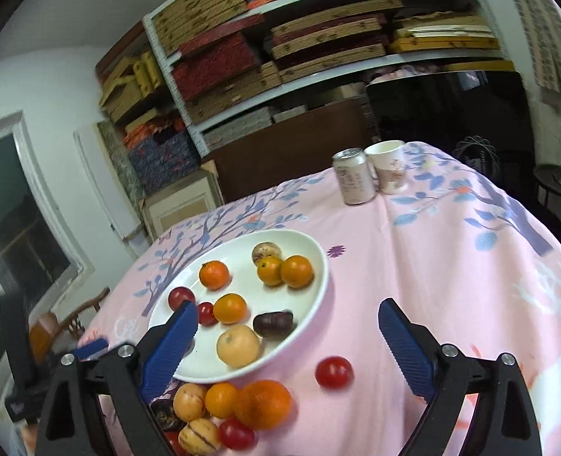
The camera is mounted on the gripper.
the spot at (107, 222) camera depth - 120.9 cm
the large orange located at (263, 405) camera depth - 13.6 cm
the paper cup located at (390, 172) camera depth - 36.7 cm
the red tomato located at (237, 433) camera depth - 12.9 cm
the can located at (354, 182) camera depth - 38.5 cm
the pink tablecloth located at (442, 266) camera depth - 20.3 cm
